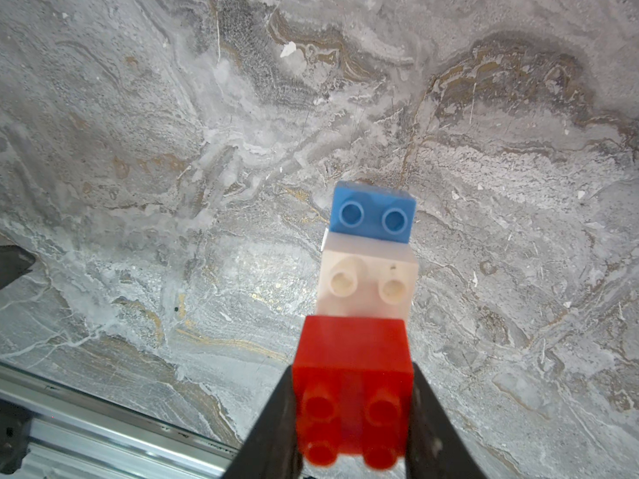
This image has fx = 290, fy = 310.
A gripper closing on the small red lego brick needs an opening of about 31 millimeters.
